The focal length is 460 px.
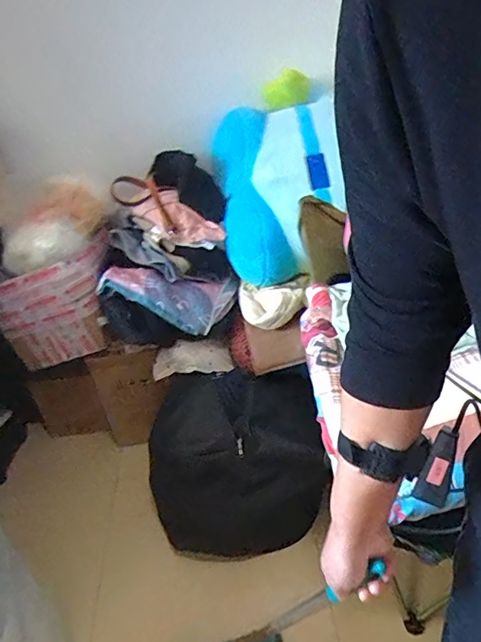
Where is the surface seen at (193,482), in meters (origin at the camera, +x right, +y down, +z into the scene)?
(-0.115, 0.397, 1.131)

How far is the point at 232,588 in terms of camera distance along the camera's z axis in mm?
1190

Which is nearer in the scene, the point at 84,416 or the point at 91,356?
the point at 91,356

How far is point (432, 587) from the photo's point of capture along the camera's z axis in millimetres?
1075

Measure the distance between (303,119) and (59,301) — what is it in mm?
819

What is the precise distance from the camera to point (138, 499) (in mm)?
1386

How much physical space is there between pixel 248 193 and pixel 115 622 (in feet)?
3.741

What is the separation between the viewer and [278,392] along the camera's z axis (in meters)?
1.214

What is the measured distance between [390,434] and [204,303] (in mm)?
916

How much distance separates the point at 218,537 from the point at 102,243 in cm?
83.9

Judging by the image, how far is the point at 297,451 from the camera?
3.701ft

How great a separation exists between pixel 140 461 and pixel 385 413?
124.9cm

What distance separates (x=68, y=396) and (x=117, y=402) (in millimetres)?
255

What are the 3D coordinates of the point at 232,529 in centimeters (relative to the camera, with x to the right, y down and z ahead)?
(-2.0, 53.3, 117.8)

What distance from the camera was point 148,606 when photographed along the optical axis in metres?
1.159

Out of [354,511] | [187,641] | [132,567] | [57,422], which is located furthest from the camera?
[57,422]

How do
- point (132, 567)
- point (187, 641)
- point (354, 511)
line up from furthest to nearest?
point (132, 567) → point (187, 641) → point (354, 511)

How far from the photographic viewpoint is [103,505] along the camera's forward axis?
139.4 cm

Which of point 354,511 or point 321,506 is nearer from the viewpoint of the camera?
point 354,511

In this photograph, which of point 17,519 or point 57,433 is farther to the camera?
point 57,433

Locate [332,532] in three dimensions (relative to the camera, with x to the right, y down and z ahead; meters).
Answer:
(0.092, 0.214, 0.464)

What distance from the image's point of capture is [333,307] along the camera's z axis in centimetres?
100.2

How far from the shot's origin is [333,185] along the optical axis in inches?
45.49
